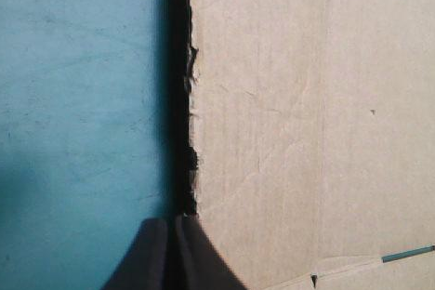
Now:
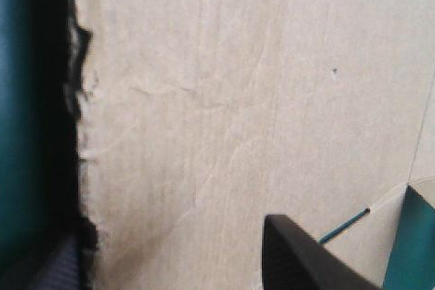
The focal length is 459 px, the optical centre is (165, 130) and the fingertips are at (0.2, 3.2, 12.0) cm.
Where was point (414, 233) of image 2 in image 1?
out of view
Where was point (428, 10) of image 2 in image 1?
out of view
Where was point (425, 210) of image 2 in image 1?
out of view
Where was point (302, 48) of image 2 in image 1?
[340, 90]
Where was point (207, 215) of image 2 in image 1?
[269, 182]
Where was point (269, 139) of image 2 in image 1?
[318, 149]
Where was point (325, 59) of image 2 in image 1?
[362, 102]
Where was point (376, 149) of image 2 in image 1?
[431, 188]
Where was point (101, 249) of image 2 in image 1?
[199, 169]
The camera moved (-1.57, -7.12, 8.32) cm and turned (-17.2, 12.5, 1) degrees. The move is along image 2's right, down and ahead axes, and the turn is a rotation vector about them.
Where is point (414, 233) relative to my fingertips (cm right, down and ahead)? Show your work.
In image 1: out of view, so can't triangulate
Depth ≈ 31.3 cm
Right of the camera ≈ 16.7 cm
Down from the camera ≈ 7.0 cm
Offset = (right, down, depth) - fingertips = (16.7, 7.0, 31.3) - (0.2, 3.2, 12.0) = (16.5, 3.8, 19.3) cm
Between the fingers? no
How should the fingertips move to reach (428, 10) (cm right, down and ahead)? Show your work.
In image 1: out of view, so can't triangulate
Depth ≈ 24.3 cm
Right of the camera = (x - centre x) · depth / focal length = (428 - 165) · 24.3 / 459 = 13.9 cm
Down from the camera = (y - centre y) · depth / focal length = (10 - 130) · 24.3 / 459 = -6.4 cm
Offset = (right, down, depth) - fingertips = (13.9, -6.4, 24.3) - (0.2, 3.2, 12.0) = (13.7, -9.6, 12.3) cm
Between the fingers? no
